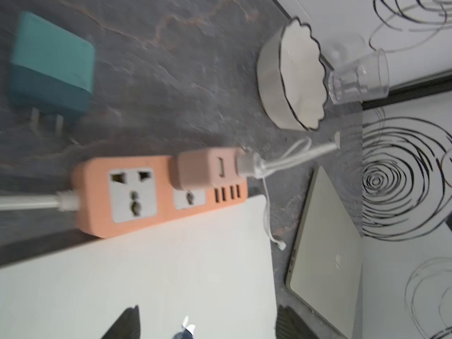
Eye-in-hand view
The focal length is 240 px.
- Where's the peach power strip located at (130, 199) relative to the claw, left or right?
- left
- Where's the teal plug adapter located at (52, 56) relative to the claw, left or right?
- left
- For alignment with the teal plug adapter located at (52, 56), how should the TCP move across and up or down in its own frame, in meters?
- left: 0.091 m / up: 0.088 m
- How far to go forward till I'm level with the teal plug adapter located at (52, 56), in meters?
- 0.094 m
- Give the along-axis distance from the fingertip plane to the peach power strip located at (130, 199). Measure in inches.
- 3.2 in
